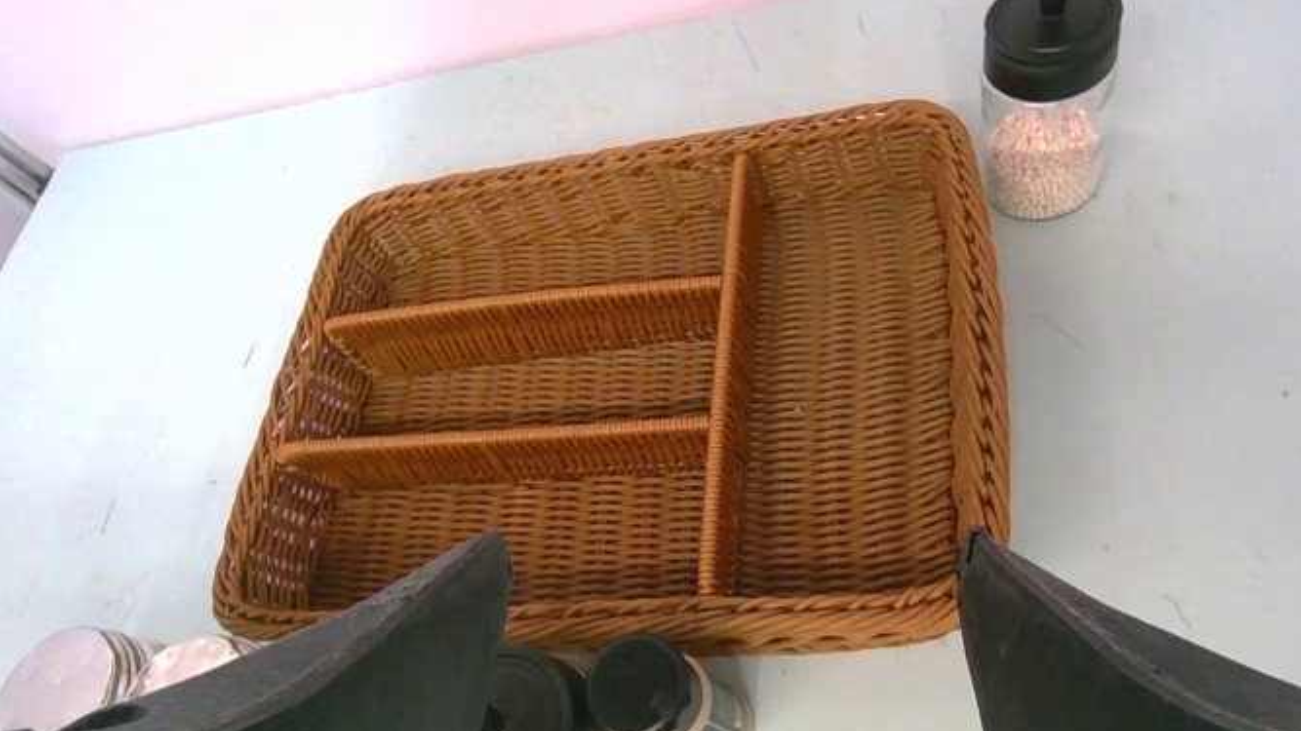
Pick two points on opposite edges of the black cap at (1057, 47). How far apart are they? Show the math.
True span ~ 5.9 cm
Opposite edges: (985, 47), (1116, 47)
Apparent span = 1116 - 985 = 131 px
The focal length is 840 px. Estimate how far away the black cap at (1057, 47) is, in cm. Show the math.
Depth = focal length * true span / apparent span = 840 * 5.9 / 131 = 37.8 cm
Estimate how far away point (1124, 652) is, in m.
0.09
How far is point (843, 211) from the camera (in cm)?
50.1
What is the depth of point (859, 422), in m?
0.44
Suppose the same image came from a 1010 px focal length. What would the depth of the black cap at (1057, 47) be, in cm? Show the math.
Depth = focal length * true span / apparent span = 1010 * 5.9 / 131 = 45.5 cm
